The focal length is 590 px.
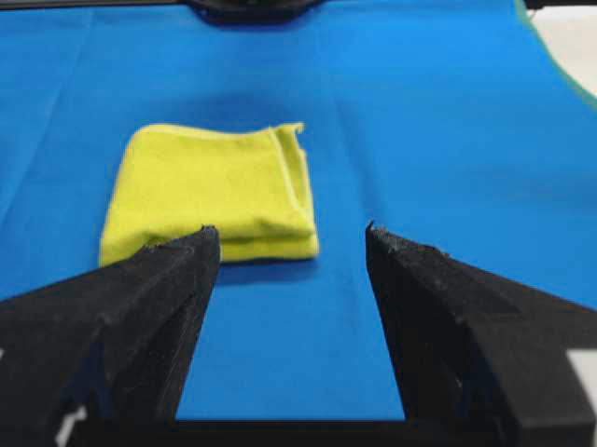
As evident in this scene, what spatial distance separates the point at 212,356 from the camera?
1.166 feet

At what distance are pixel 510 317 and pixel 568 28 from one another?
2.384 ft

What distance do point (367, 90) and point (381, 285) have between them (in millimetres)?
462

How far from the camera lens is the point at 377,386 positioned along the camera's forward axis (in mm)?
338

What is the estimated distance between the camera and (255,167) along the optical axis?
46.0cm

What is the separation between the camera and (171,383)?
13.0cm

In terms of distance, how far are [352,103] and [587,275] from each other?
0.267 m

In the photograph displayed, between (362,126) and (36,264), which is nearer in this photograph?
(36,264)

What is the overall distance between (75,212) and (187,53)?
0.889 feet

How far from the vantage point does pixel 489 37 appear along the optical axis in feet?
2.203

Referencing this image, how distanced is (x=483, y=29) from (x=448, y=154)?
0.258 meters

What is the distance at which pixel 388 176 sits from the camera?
0.487 metres

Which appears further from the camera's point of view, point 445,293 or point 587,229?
point 587,229

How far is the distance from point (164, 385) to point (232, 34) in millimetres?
612

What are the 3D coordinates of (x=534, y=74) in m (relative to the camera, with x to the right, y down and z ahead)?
(0.255, -0.151, 0.611)

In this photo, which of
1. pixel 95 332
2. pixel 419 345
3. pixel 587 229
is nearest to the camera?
pixel 95 332

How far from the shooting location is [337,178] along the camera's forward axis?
48.5 centimetres

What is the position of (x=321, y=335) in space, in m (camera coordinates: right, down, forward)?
(0.021, 0.072, 0.366)

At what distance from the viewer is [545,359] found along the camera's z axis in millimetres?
88

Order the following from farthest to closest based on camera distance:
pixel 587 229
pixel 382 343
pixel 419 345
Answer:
1. pixel 587 229
2. pixel 382 343
3. pixel 419 345

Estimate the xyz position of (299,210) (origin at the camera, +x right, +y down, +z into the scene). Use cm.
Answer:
(0.8, -0.6, 41.3)

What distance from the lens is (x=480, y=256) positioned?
416 mm

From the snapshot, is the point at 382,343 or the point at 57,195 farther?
the point at 57,195
